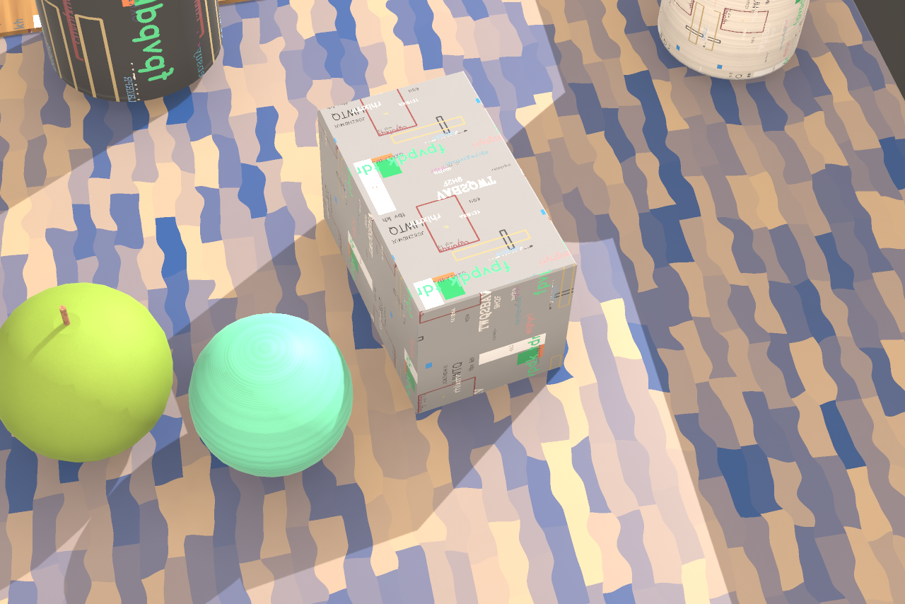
Prompt: Depth to the box at (x=445, y=240), please.
Response: ~61.6 cm

Prompt: From the camera, how far is the surface at (x=464, y=354)?
Response: ~63.0 cm

Prompt: In this picture, how far from the camera is the ball at (x=271, y=395)?
Response: ~58.3 cm

Prompt: is the surface at (x=691, y=269) further away than 100 cm from cam
Response: no

Prompt: is the surface at (x=5, y=344) further away than 30 cm from cam
Response: yes

Prompt: Where along the depth axis is the surface at (x=114, y=405), counting from the camera?
Response: ~59.1 cm

Prompt: How far off is the surface at (x=121, y=375) from whoever took this picture?
Response: ~59.1 cm

Prompt: Estimate the real-world distance between the surface at (x=861, y=482) and the box at (x=445, y=240).
Response: ~20.4 cm

